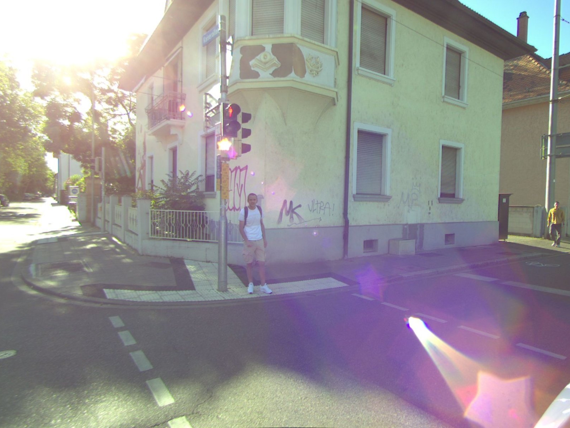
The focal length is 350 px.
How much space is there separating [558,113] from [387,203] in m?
11.8

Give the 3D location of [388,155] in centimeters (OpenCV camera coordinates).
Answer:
(305, -165, 1029)

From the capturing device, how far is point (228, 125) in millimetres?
5887

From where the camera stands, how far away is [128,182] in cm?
2564

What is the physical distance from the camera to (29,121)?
44.6 meters

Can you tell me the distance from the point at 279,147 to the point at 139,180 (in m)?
13.5

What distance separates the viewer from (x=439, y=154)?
1167 centimetres

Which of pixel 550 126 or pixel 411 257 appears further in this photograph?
pixel 550 126

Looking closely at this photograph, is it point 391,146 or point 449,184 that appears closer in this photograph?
point 391,146

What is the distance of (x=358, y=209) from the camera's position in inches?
383

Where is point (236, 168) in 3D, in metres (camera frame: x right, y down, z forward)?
(-1.28, -1.15, 9.34)

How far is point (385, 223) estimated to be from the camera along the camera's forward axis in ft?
33.9

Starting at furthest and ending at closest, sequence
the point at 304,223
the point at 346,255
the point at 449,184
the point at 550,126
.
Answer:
the point at 550,126 > the point at 449,184 > the point at 346,255 > the point at 304,223

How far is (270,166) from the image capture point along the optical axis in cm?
816

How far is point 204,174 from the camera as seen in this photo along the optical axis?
11428 mm

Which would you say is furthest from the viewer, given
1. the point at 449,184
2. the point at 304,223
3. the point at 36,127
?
the point at 36,127

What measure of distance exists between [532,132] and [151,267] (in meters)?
21.5

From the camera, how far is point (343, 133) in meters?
9.29

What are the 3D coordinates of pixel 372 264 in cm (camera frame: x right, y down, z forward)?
(212, 118, 855)

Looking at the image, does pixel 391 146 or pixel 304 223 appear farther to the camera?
pixel 391 146

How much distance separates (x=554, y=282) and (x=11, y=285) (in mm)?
10622

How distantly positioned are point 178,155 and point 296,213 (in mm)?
6741

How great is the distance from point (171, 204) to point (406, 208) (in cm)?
715
